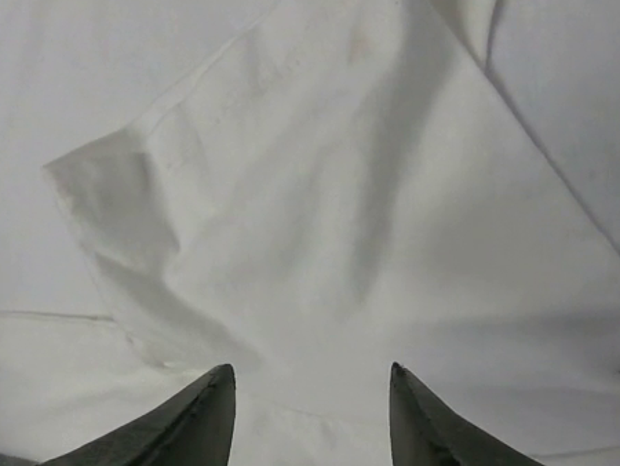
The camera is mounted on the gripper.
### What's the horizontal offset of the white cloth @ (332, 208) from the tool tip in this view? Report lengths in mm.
right: 6

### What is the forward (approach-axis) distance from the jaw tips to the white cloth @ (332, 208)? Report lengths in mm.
75

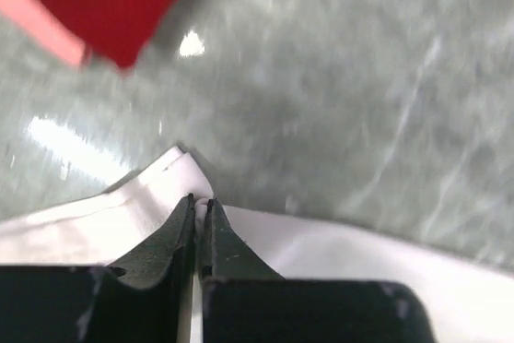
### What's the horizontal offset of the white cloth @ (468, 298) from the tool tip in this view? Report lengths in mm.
right: 127

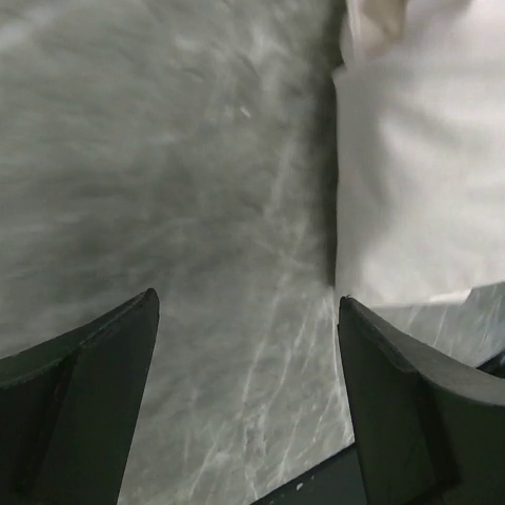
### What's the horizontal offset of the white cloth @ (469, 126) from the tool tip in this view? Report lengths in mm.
right: 83

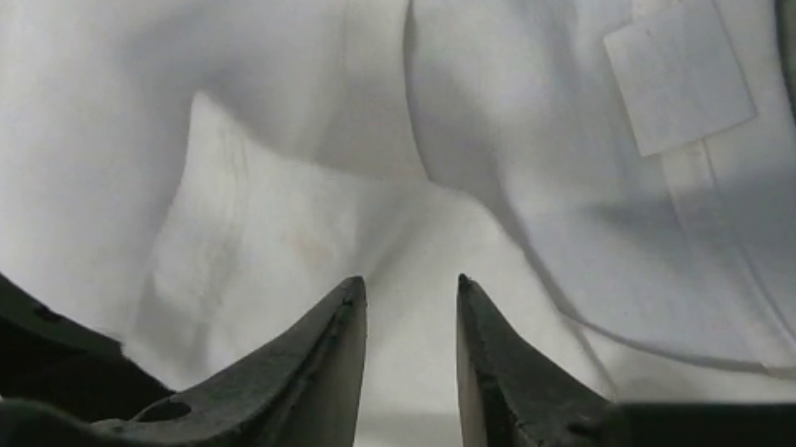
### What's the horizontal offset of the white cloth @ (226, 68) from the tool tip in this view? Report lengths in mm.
left: 66

